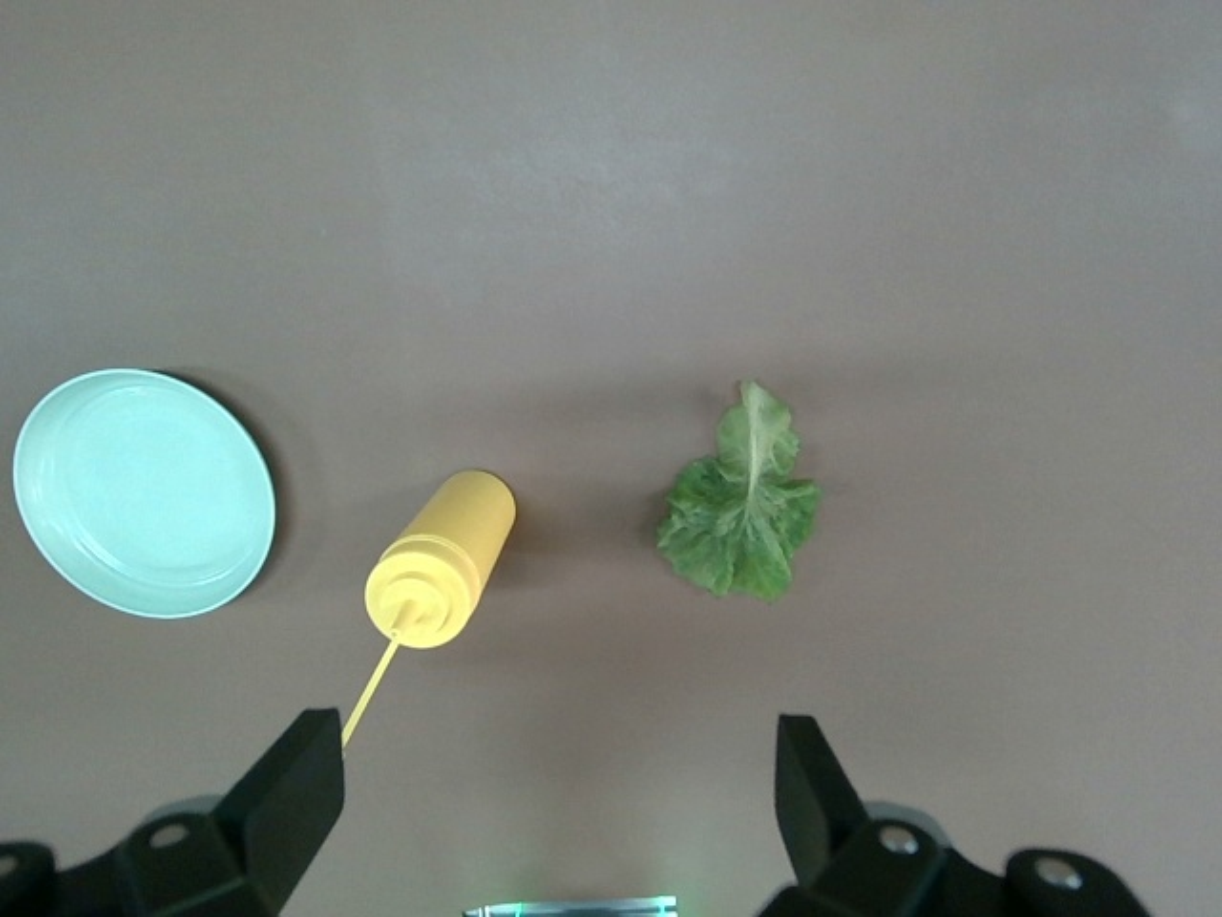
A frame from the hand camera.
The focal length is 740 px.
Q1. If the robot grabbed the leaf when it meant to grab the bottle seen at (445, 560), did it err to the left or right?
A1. Right.

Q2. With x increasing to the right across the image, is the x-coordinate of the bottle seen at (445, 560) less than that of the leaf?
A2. Yes.

